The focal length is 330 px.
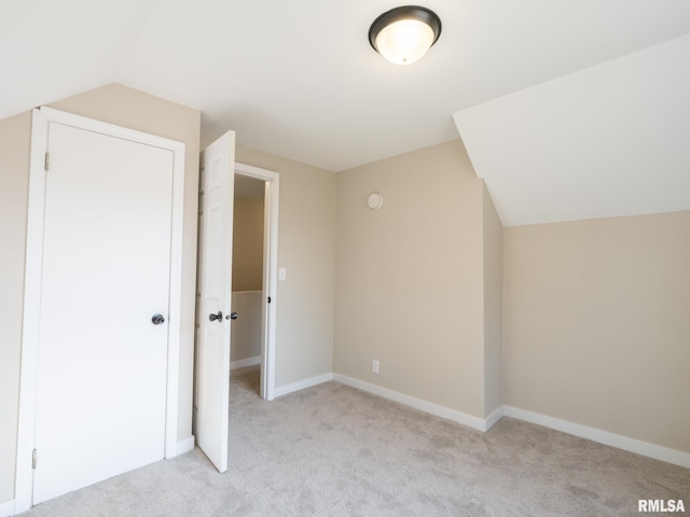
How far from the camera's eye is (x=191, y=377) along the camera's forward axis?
2.29 metres

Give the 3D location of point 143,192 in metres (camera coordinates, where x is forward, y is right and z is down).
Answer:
(2.10, -1.27, -0.42)

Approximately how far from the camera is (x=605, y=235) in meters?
2.50

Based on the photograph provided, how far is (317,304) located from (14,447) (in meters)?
2.46

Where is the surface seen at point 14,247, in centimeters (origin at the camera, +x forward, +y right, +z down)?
(169, -168, -6)

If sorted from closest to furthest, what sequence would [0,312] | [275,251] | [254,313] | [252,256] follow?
[0,312], [275,251], [254,313], [252,256]

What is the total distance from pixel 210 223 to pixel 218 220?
158 millimetres

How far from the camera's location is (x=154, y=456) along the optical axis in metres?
2.14

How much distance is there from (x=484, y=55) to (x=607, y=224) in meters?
1.65

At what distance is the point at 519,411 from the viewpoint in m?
2.85

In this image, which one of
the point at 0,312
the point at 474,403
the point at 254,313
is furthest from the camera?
the point at 254,313

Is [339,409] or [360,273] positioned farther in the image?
[360,273]

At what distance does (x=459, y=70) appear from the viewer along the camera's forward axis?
188 cm

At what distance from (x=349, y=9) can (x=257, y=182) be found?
317 cm

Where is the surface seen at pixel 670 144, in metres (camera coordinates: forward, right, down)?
(1.96, 1.92, -0.67)

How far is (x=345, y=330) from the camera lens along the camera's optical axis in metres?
3.71

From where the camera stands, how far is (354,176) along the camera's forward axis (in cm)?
367

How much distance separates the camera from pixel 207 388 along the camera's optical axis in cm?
224

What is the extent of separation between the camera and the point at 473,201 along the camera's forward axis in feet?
8.93

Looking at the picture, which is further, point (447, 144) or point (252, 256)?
point (252, 256)

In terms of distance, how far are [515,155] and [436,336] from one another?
1592mm

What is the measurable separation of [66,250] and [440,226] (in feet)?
8.64

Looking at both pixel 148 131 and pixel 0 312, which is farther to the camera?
pixel 148 131
